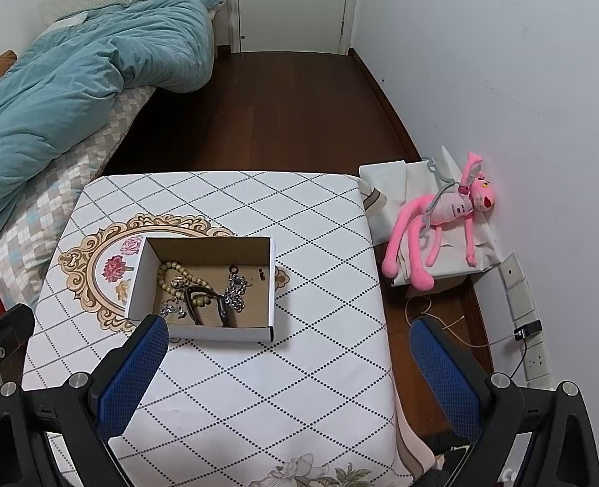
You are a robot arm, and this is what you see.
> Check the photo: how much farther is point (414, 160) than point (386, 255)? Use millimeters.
459 mm
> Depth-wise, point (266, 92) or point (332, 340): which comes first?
Point (332, 340)
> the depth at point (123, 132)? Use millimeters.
669 mm
